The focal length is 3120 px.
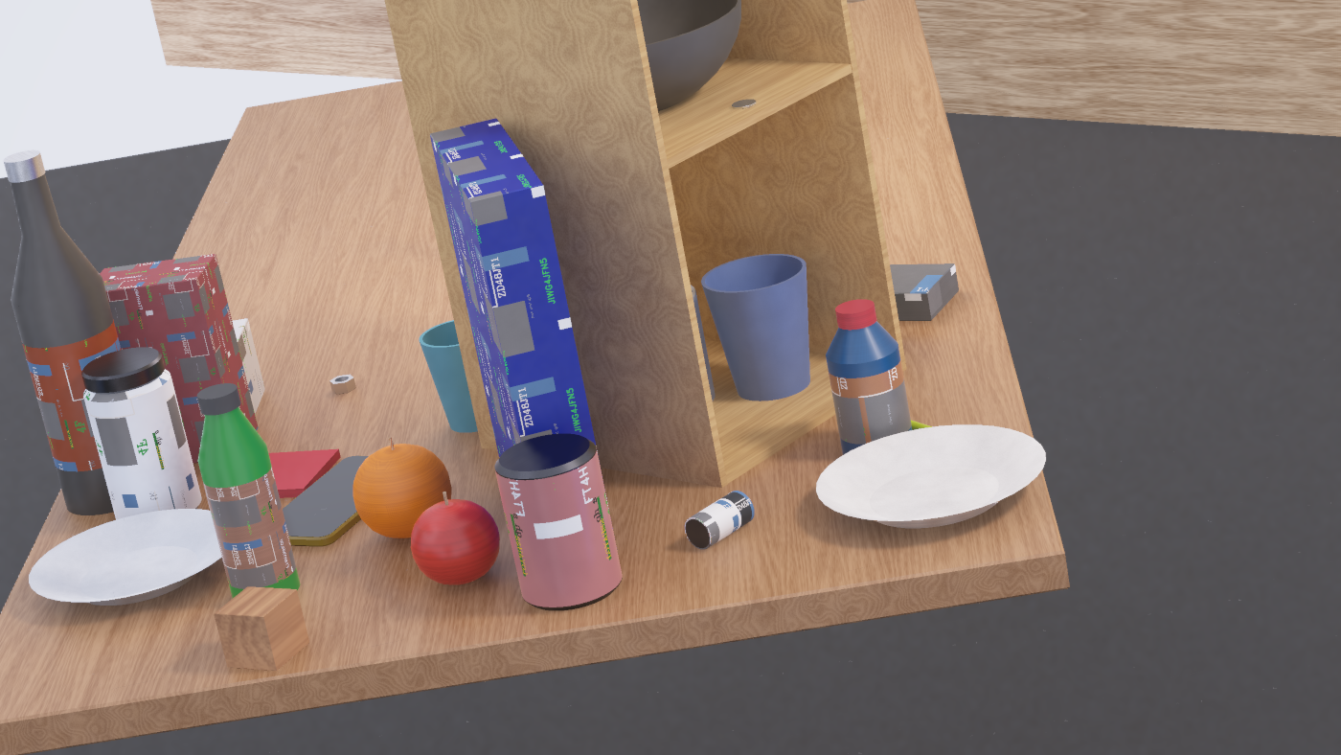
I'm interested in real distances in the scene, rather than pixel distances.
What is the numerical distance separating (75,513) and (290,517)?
0.735 feet

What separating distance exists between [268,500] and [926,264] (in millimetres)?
675

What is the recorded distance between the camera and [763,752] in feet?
12.804

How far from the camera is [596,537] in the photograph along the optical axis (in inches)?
87.63

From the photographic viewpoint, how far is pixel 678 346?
2.367m

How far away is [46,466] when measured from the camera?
533.4 centimetres

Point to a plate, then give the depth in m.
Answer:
(931, 474), 2.338 m

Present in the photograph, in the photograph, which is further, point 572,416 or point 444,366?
point 444,366

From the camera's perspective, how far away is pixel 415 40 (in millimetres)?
2427

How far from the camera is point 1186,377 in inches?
188.84

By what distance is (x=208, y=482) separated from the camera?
91.19 inches

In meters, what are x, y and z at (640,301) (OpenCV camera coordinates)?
(-0.023, -0.058, 2.376)

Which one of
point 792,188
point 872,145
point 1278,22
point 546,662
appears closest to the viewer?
point 546,662

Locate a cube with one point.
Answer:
(261, 629)

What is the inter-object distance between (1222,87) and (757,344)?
3.533 meters

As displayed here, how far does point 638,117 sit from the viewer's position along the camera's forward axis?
230.1cm

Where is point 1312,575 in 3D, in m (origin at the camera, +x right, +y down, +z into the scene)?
(0.841, 0.259, 4.089)

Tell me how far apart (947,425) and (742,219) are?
1.062 feet

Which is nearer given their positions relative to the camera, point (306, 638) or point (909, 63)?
point (306, 638)
